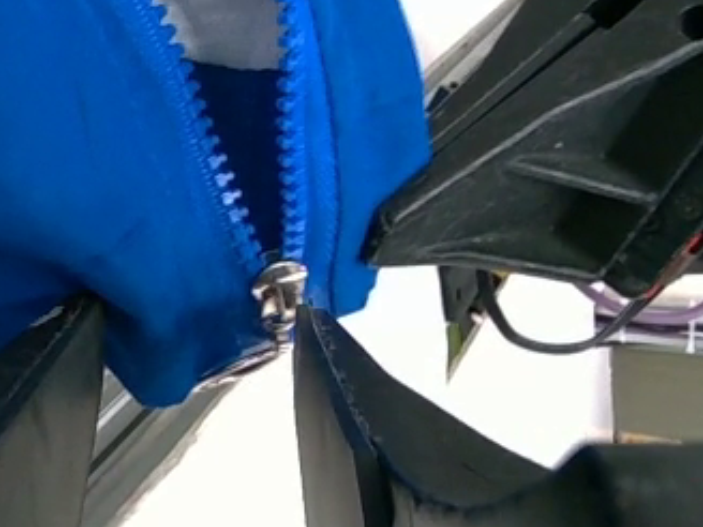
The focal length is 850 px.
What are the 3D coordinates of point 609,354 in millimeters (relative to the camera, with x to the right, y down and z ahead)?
(252, 89, 884)

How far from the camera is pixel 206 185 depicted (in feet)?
0.438

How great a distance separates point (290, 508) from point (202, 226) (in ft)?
0.605

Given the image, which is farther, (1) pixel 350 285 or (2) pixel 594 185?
(2) pixel 594 185

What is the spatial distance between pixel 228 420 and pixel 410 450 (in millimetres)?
181

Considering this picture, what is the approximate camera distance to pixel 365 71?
0.142 metres

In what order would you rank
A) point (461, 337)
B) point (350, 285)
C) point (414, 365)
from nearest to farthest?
1. point (350, 285)
2. point (414, 365)
3. point (461, 337)

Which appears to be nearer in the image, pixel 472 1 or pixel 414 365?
pixel 414 365

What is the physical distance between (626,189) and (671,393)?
12.247 ft

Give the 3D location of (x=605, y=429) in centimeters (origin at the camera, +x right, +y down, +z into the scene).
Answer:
(24.4, 16.1, 87.0)

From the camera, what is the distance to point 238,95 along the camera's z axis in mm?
141

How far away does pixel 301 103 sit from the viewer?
13.6 centimetres

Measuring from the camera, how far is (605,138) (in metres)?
0.200

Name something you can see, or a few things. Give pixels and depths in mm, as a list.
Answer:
- zipper slider (279,281): 147 mm

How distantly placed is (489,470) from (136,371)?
0.291 ft

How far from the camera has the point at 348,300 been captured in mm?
170

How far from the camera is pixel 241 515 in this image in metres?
0.266

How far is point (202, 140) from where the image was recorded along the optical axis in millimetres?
131
